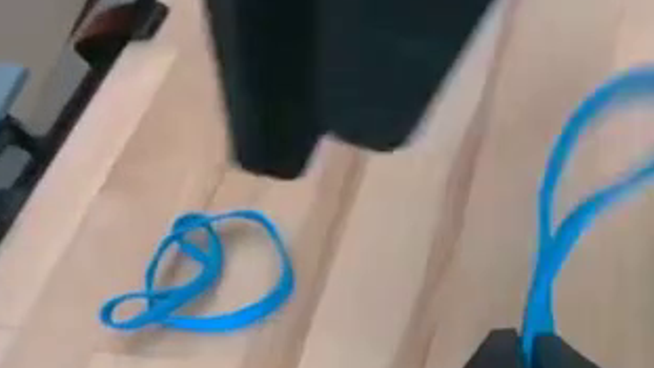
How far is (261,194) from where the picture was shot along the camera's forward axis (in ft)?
0.983

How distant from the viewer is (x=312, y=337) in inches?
9.52

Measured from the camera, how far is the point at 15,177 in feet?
1.246

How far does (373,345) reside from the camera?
0.748 ft

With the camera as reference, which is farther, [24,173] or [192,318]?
[24,173]

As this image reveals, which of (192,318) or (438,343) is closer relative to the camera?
(438,343)

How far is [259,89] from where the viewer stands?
116 millimetres

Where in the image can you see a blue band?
[598,181]

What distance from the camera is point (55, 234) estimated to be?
1.119 feet

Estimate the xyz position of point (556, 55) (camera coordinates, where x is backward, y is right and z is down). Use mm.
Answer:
(-277, 95, -54)

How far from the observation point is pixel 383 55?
0.293 feet

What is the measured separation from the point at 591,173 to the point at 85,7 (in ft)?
7.461

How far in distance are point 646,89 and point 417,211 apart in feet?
0.326

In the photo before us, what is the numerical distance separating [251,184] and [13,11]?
1995 millimetres

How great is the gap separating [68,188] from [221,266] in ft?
0.380

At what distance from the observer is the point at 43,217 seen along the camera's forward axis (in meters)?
0.353

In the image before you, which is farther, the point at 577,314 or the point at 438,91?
the point at 577,314

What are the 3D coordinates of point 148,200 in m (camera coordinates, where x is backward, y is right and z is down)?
(-0.328, -0.078, 0.009)
